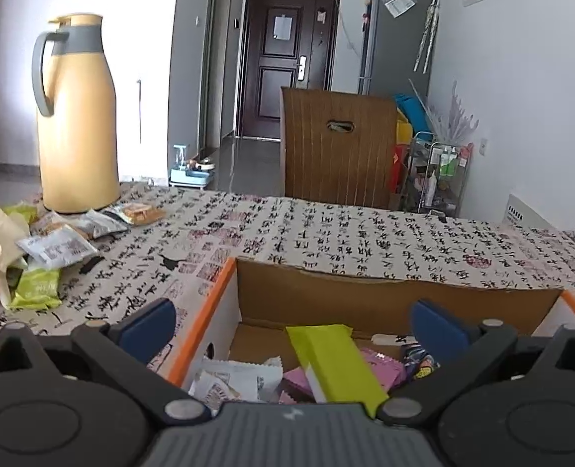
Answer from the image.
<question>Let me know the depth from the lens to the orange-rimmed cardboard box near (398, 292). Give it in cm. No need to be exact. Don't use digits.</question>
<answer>Thirty-one centimetres</answer>
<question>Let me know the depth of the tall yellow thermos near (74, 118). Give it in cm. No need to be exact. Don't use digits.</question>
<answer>Forty-seven centimetres</answer>
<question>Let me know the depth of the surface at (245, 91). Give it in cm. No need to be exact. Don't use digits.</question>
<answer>Four hundred forty-six centimetres</answer>
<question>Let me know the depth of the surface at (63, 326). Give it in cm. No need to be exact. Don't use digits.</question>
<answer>Thirty centimetres</answer>
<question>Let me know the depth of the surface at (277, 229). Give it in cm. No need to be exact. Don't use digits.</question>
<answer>Fifty-three centimetres</answer>
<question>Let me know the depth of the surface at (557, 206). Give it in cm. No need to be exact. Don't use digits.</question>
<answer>One hundred eight centimetres</answer>
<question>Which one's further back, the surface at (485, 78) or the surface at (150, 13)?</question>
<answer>The surface at (150, 13)</answer>
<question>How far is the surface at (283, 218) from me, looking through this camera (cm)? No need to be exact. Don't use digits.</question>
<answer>Fifty-seven centimetres</answer>
